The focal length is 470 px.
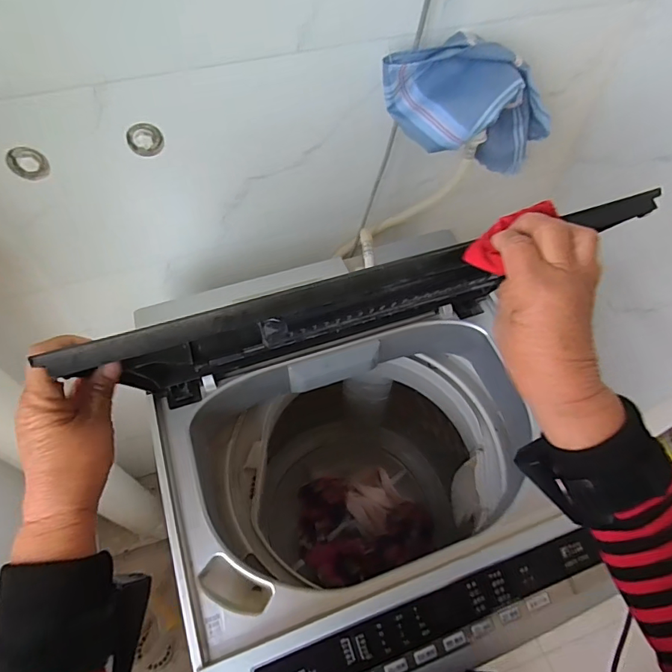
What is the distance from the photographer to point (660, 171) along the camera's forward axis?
0.773m

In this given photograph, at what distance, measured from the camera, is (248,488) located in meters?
0.705

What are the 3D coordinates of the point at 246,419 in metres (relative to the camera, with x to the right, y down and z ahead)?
(-0.146, 0.136, 0.768)

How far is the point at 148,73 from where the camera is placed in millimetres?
584

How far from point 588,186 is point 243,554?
2.926 feet

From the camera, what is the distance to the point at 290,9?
1.818ft

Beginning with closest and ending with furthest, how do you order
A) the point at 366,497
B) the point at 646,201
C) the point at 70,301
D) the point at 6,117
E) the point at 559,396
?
the point at 559,396, the point at 646,201, the point at 6,117, the point at 70,301, the point at 366,497

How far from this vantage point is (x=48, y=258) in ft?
2.323

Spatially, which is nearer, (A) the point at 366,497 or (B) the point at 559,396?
(B) the point at 559,396

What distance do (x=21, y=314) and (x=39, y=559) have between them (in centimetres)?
54.2

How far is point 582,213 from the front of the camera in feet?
1.630

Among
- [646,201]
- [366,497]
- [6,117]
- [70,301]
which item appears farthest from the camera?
[366,497]

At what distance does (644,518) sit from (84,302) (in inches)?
31.47

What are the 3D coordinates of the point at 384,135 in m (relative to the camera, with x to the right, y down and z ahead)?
(0.070, -0.289, 0.665)

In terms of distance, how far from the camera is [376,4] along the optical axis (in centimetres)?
54.5

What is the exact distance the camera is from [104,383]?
379 mm

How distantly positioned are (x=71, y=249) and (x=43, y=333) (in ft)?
0.499

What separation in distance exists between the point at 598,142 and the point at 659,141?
11.3 cm

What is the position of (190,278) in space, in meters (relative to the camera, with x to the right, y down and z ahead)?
(-0.258, -0.101, 0.824)

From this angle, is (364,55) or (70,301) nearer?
(364,55)

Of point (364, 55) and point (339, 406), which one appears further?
point (339, 406)

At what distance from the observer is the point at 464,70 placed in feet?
1.986

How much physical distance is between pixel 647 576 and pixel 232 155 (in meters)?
0.670
